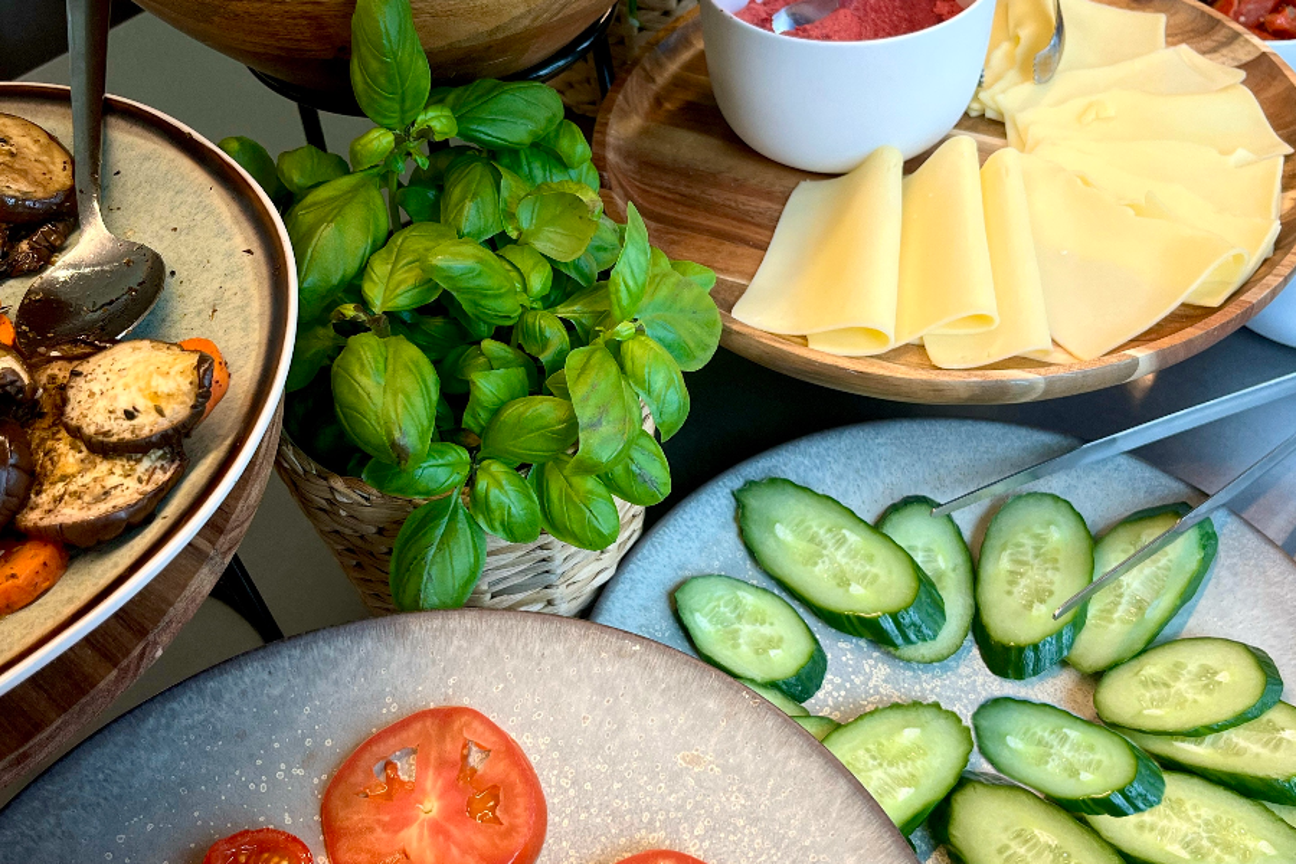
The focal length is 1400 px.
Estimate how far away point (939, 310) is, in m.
0.665
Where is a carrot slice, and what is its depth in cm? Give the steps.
Pixel: (216, 375)
Edge pixels: (200, 339), (221, 399)
Size in the image = sqrt((221 - 200)^2 + (399 - 339)^2) = 64 px
Real size: about 1.9 cm
Depth = focal length * real size / size in the image = 1400 * 1.9 / 64 = 41.6 cm
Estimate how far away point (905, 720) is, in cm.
62.2
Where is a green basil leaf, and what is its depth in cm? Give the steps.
Pixel: (334, 238)
Edge pixels: (301, 318), (362, 174)
Size in the image = sqrt((362 - 301)^2 + (318 - 174)^2) = 156 px
Real size: about 5.9 cm
Depth = focal length * real size / size in the image = 1400 * 5.9 / 156 = 52.9 cm
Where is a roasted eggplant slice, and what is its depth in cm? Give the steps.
Pixel: (137, 396)
Edge pixels: (64, 419), (212, 373)
Size in the image = sqrt((212 - 64)^2 + (419 - 373)^2) = 155 px
Real size: about 4.6 cm
Depth = focal length * real size / size in the image = 1400 * 4.6 / 155 = 41.5 cm
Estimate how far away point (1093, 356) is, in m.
0.650
